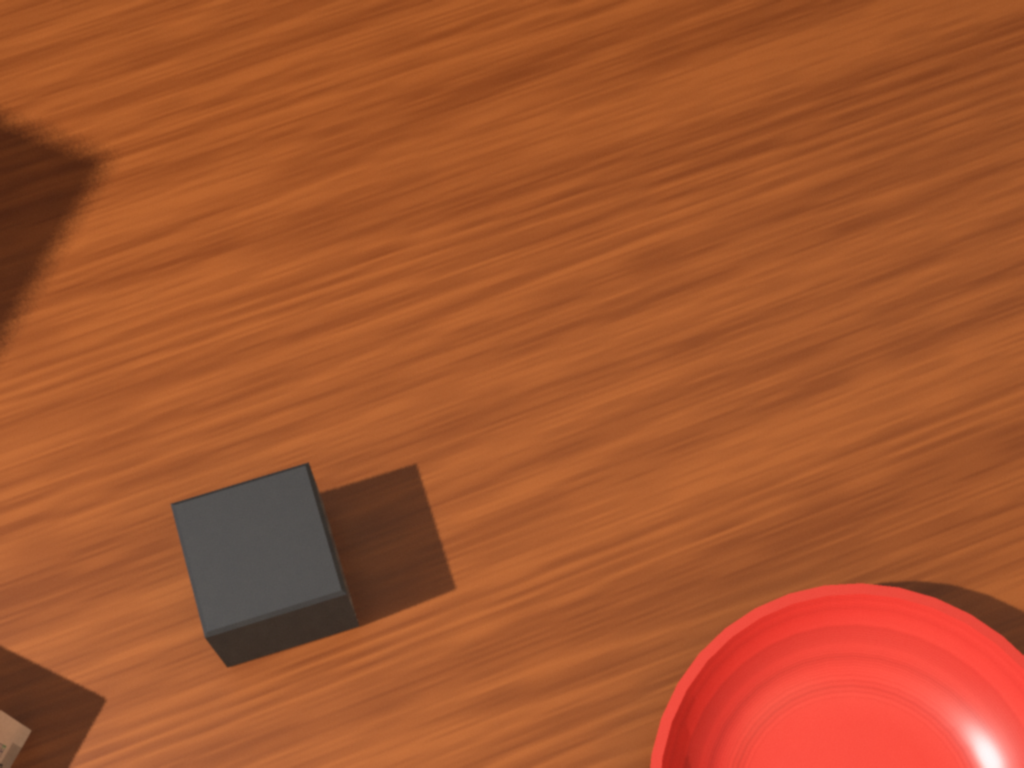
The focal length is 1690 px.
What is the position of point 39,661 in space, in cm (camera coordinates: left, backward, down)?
(13.8, -49.4, 8.1)

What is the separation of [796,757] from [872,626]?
0.141 feet

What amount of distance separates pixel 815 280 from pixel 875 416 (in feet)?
0.160

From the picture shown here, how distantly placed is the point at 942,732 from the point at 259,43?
0.313 meters

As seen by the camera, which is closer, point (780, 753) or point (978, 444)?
point (780, 753)

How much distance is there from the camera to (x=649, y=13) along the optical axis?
57.5cm

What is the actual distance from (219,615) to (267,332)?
109mm

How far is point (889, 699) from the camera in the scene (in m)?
0.484

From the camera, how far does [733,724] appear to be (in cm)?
47.8

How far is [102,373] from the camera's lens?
52.7cm

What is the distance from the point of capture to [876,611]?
47.8cm

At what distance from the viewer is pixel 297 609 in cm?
46.0

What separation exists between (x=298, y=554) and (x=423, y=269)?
0.117 m

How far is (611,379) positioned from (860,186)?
0.107m

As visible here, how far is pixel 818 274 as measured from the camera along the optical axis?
53.9 centimetres

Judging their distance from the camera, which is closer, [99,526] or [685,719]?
[685,719]

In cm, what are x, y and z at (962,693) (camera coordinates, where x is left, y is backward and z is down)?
(-12.8, -47.9, 8.8)

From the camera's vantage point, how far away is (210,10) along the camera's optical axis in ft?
1.892

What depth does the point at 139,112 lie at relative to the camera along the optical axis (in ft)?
1.844

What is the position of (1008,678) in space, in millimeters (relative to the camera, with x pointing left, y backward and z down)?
(-138, -471, 82)
